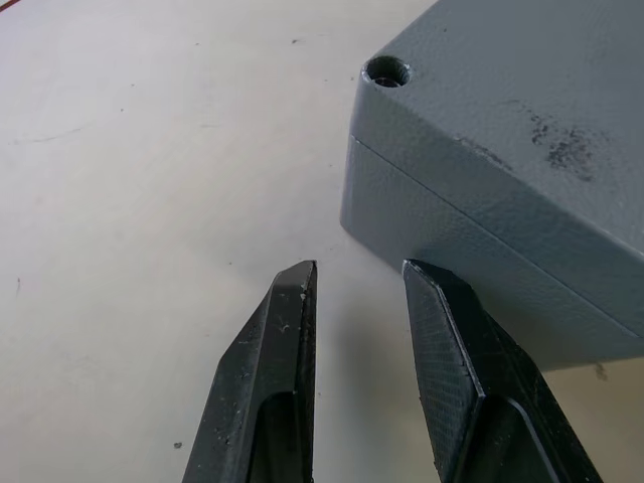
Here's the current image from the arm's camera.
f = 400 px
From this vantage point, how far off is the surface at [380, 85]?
3 in

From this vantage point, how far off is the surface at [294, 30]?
6 in

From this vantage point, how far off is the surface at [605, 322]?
3 in

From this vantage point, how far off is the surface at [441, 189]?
3 in

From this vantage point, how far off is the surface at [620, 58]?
3 in

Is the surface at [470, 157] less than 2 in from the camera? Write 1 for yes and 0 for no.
0

